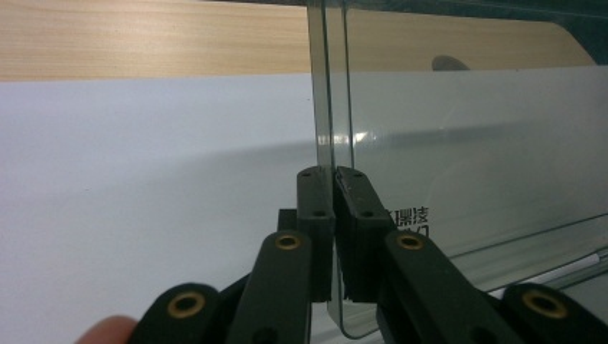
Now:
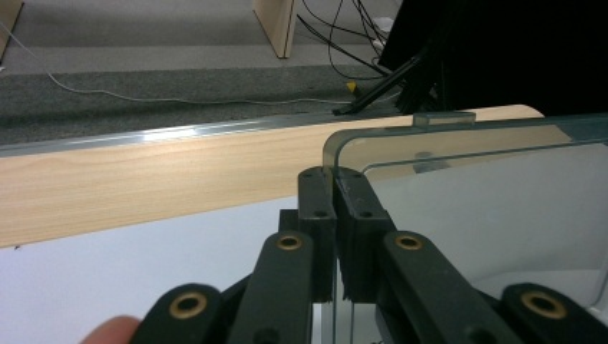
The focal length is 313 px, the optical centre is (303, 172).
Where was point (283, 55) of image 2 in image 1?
out of view
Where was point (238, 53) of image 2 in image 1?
out of view
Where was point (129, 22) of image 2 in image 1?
out of view
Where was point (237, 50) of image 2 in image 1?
out of view
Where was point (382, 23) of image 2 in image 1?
out of view
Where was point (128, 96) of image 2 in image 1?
out of view
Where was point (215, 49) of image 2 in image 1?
out of view
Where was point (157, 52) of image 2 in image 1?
out of view
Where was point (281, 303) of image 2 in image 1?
on the gripper
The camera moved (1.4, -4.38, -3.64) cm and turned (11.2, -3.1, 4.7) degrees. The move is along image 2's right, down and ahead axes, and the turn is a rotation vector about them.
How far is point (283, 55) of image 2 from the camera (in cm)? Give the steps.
Same point in image 1: out of view, so can't triangulate
Depth by eye ≈ 165.0 cm
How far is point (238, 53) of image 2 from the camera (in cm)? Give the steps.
Same point in image 1: out of view, so can't triangulate
Depth by eye ≈ 161.2 cm
